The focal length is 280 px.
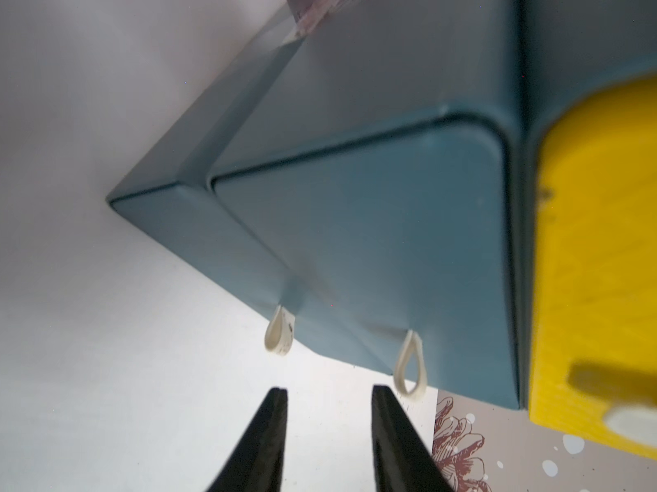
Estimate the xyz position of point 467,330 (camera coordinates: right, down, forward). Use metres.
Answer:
(0.047, 0.027, 0.094)

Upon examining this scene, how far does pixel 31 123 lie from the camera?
4.10 inches

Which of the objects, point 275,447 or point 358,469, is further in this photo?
point 358,469

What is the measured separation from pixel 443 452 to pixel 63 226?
2.477 feet

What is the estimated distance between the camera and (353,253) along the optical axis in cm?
7.8

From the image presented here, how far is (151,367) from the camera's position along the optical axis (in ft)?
0.454

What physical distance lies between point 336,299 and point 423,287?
0.042m

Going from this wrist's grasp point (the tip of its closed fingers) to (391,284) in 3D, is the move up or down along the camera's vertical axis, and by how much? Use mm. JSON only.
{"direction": "up", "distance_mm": 38}

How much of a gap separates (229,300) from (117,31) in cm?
13.8

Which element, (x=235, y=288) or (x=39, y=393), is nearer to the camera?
(x=39, y=393)

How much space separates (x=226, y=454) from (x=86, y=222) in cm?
14.7

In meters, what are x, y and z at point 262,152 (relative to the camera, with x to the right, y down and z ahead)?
(-0.015, -0.020, 0.062)

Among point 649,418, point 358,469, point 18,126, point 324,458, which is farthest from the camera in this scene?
point 358,469

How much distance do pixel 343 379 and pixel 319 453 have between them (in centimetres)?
6.3

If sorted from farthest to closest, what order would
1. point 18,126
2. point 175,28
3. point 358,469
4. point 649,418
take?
point 358,469 > point 175,28 > point 18,126 > point 649,418

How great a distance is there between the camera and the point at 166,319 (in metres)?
0.144

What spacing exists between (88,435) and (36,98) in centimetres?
12.8

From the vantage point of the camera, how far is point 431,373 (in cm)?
15.5

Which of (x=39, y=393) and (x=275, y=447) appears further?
(x=39, y=393)

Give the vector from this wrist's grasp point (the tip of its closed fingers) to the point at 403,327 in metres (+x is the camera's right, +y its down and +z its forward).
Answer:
(0.029, -0.017, 0.017)

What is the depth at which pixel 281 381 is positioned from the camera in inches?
8.38

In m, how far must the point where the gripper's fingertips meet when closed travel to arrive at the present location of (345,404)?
0.220

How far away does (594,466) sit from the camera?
0.495 m

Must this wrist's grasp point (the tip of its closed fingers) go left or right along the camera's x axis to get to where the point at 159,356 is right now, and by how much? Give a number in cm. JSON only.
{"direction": "left", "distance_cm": 8.6}

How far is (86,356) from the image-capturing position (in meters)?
0.118

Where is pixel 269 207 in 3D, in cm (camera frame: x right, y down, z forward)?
(-1.6, -1.0, 7.4)

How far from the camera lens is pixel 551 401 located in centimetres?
10.7
